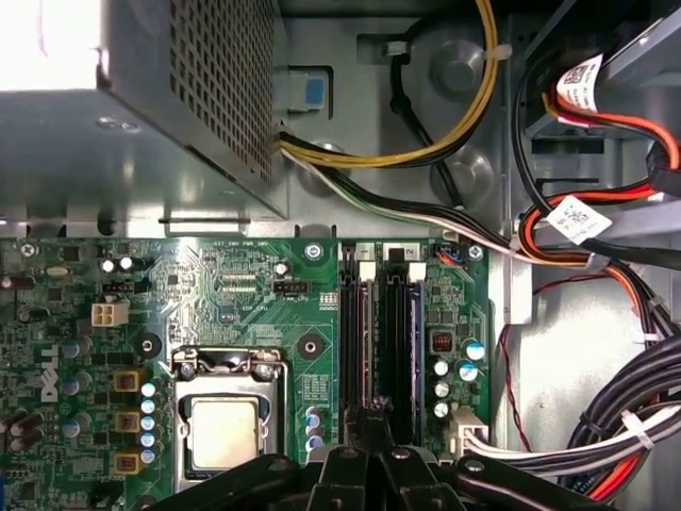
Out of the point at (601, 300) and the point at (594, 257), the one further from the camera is the point at (601, 300).
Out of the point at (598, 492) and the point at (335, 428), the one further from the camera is the point at (335, 428).
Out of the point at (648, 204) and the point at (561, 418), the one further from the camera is the point at (561, 418).
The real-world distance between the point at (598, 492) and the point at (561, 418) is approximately 68mm.
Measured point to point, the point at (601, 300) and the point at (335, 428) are 140mm apart.
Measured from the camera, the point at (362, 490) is 82mm away.
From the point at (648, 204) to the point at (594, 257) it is 53mm.
